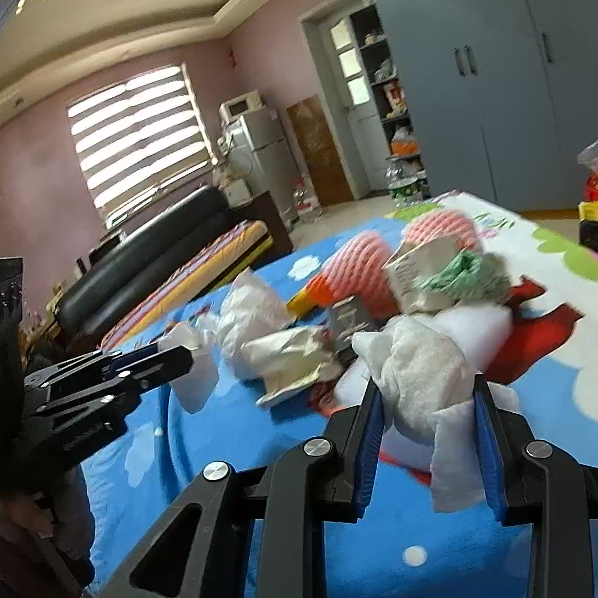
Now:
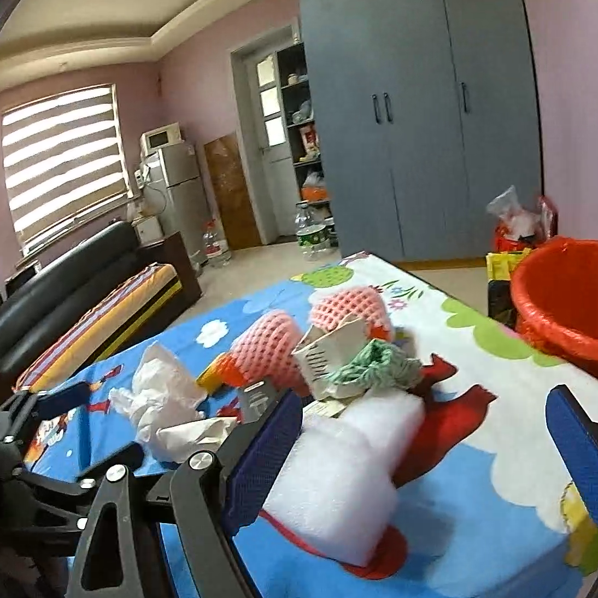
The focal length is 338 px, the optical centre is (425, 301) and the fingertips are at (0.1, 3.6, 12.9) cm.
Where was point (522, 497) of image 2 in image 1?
out of view
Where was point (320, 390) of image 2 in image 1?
[408, 303]
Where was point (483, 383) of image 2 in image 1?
[571, 302]
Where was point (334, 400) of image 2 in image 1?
[422, 313]
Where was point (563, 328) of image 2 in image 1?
out of view
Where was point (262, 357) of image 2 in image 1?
[352, 273]
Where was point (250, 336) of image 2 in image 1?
[340, 255]
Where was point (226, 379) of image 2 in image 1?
[315, 300]
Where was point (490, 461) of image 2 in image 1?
[574, 375]
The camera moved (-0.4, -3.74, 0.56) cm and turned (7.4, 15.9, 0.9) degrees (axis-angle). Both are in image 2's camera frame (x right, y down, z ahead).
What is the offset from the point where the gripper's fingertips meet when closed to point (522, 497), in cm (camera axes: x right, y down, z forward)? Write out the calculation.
Match in image 1: out of view, so can't triangulate
Estimated depth ≈ 19.6 cm
Right of the camera ≈ 6.6 cm
Down from the camera ≈ 13.4 cm
Offset = (right, down, depth) - fingertips = (6.6, 13.4, 19.6) - (0.1, 3.6, 12.9) = (6.5, 9.8, 6.7) cm
Would closing now pinch that exact spot? no
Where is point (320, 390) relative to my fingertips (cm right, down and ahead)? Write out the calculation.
Match in image 1: (408, 303)
Lens distortion: too large to triangulate
Estimated depth ≈ 28.0 cm
Right of the camera ≈ -9.3 cm
Down from the camera ≈ 7.8 cm
Offset = (right, down, depth) - fingertips = (-9.3, 7.8, 28.0) - (0.1, 3.6, 12.9) = (-9.4, 4.2, 15.1) cm
Would closing now pinch that exact spot? no
